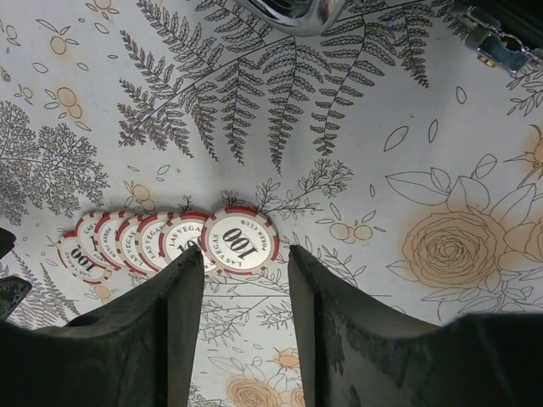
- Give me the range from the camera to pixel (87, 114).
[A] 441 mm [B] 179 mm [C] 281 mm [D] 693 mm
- [B] 179 mm
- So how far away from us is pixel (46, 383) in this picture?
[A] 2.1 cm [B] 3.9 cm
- [B] 3.9 cm
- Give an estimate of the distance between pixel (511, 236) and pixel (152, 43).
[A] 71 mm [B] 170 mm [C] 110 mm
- [B] 170 mm
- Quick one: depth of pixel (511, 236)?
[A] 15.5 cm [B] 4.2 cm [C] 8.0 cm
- [A] 15.5 cm
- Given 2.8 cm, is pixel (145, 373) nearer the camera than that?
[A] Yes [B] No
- [B] No
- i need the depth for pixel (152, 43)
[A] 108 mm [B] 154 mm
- [B] 154 mm
